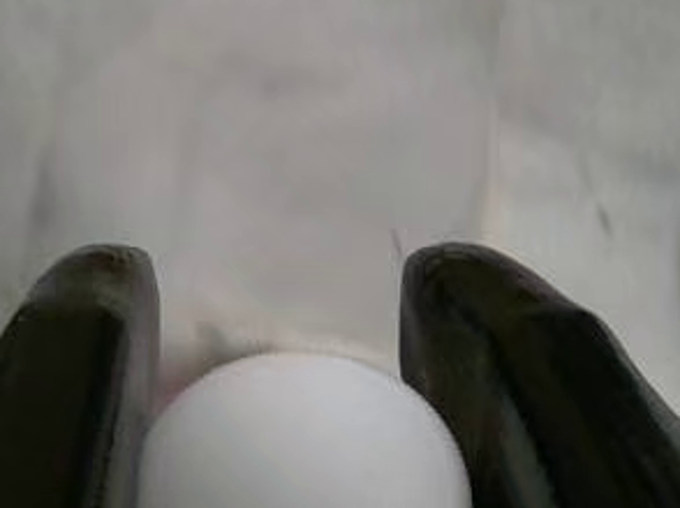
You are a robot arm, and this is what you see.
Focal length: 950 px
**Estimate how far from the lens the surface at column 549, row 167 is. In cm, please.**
65.1 centimeters.

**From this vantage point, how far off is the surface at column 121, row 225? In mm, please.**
755 millimeters.

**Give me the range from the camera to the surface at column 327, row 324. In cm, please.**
70.4 centimeters.

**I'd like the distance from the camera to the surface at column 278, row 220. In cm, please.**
71.0 centimeters.

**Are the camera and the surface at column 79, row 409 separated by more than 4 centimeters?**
Yes.

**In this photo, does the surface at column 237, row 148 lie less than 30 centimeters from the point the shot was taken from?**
No.

